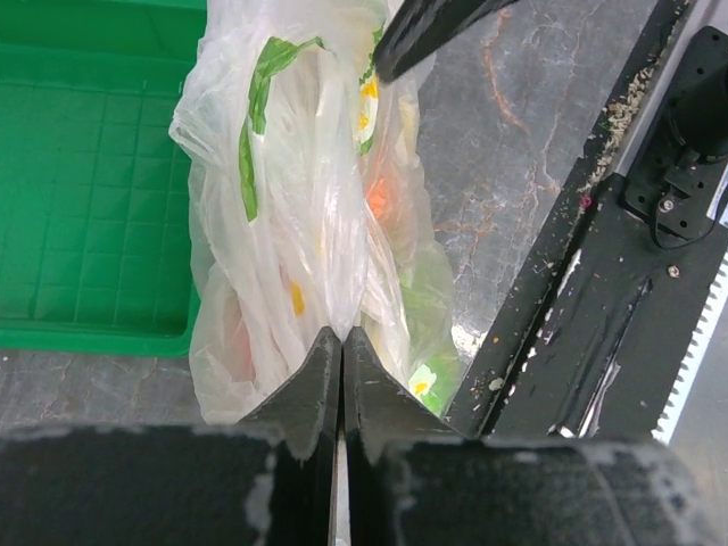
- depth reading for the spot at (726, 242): 41.9 centimetres.
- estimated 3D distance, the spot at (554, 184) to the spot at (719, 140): 12.7 centimetres.
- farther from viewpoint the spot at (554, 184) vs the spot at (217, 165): The spot at (554, 184).
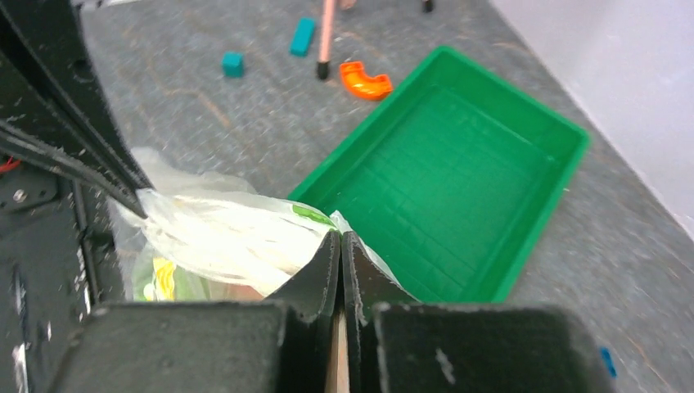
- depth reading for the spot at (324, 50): 50.9 centimetres.
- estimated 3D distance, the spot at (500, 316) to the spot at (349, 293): 5.5 centimetres.
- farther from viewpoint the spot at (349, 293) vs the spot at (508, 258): The spot at (508, 258).
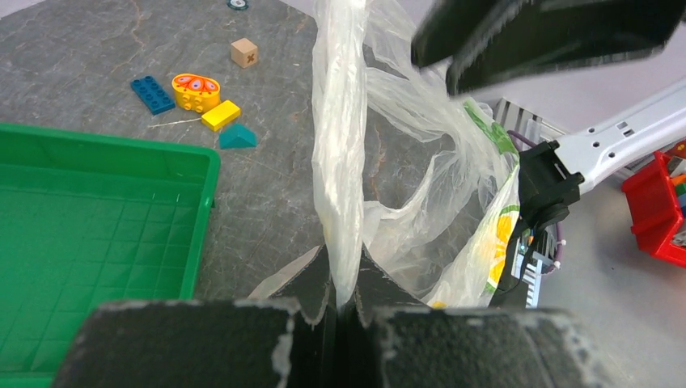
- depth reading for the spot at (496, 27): 11.4 centimetres.
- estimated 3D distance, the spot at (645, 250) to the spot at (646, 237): 2.2 centimetres.
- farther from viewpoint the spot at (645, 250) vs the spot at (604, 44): The spot at (645, 250).
